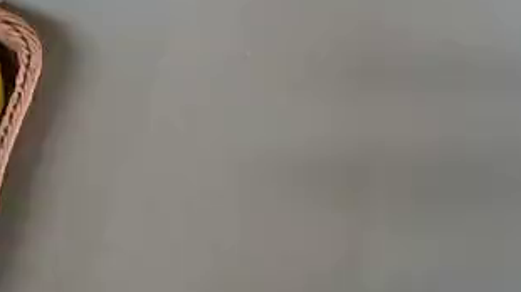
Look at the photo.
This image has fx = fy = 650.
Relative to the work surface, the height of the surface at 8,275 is 0.00 m.
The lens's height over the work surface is 0.57 m.
